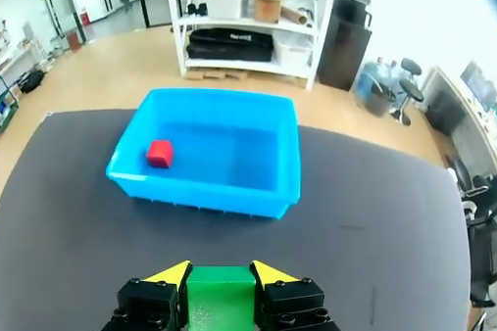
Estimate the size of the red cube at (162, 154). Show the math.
Real size ≈ 3.8 cm
Edge pixels: (147, 154), (173, 154)
Size in the image = 173 − 147 = 26 px
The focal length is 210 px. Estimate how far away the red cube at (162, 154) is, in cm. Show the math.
Distance from the camera = focal length × real size / size in the image = 210 × 3.8 / 26 = 30.7 cm
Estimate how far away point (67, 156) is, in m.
0.34
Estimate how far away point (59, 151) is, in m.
0.34
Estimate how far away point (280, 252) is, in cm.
24.8
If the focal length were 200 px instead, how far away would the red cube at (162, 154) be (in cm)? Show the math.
Distance from the camera = focal length × real size / size in the image = 200 × 3.8 / 26 = 29.2 cm
